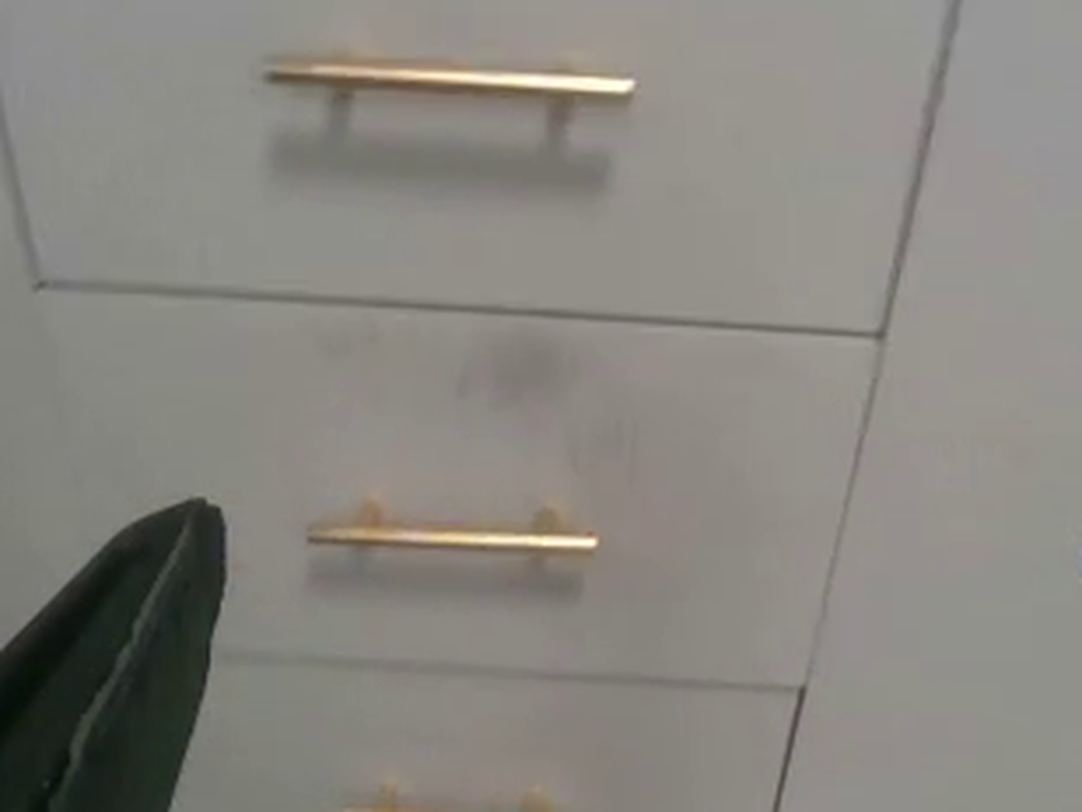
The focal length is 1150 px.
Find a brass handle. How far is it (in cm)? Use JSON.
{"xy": [551, 540], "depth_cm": 58.0}
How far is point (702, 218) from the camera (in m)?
0.497
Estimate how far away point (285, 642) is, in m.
0.641
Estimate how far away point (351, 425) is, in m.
0.560
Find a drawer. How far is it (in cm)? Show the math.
Position in the image: (681, 204)
Opposite edges: (12, 129), (919, 129)
Span in pixels = 919 - 12 = 907 px
Real span: about 38.1 cm
Distance = focal length * real span / span in pixels = 1150 * 38.1 / 907 = 48.3 cm
